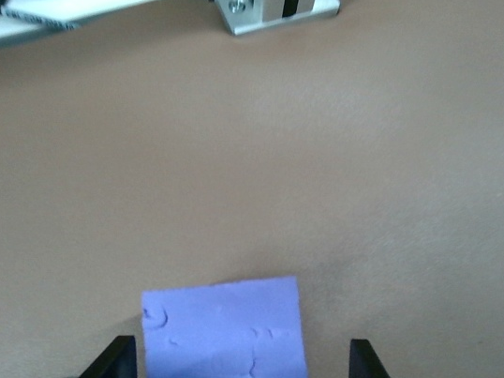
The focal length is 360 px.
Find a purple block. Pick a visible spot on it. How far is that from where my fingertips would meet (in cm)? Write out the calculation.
Where the fingertips would meet: pixel (243, 357), depth ≈ 16.4 cm
Purple block: pixel (227, 368), depth ≈ 13.2 cm
Ahead = object depth - fingertip depth = 13.2 - 16.4 = -3.2 cm
Right of the fingertips ≈ -0.4 cm
Down from the fingertips ≈ -0.8 cm
Distance = sqrt(ahead^2 + right^2 + down^2) = sqrt((-3.2)^2 + (-0.4)^2 + (-0.8)^2) = 3.3 cm
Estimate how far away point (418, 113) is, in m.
0.241
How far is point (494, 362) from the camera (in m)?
0.198
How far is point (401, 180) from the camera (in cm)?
22.6
